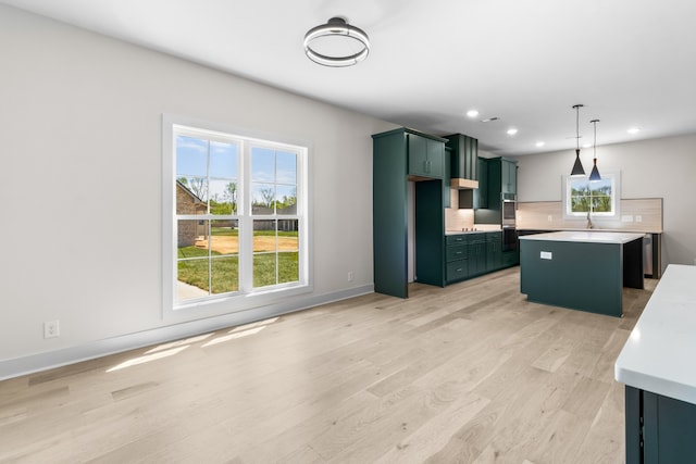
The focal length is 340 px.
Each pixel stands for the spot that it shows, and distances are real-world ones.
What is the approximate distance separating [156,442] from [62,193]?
6.86ft

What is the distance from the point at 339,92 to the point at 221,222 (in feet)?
6.90

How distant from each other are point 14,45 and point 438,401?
3916mm

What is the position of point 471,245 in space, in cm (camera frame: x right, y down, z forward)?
(228, 24, 627)

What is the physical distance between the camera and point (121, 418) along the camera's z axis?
1992mm

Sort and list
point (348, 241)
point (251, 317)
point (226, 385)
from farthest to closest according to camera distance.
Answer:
point (348, 241), point (251, 317), point (226, 385)

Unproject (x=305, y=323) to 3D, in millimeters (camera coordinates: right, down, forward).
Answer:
(-476, 1012, 3758)

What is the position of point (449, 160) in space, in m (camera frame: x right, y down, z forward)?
(1.86, -1.32, 6.22)

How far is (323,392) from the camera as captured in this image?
7.47 ft

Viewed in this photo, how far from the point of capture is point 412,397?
2207mm

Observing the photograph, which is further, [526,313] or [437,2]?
[526,313]

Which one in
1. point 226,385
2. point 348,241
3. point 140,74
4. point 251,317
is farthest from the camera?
point 348,241

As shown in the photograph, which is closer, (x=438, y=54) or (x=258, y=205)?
(x=438, y=54)

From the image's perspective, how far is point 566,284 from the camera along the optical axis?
14.0 ft

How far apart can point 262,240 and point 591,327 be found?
3.70m

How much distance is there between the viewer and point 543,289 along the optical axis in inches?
176

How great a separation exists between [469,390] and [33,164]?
3574 mm

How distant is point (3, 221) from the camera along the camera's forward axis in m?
2.46

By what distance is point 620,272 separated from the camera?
12.7 ft

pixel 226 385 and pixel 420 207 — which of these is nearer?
pixel 226 385

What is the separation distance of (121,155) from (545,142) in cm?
721

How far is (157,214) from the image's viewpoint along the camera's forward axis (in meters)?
3.15

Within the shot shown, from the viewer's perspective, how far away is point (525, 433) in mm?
1831
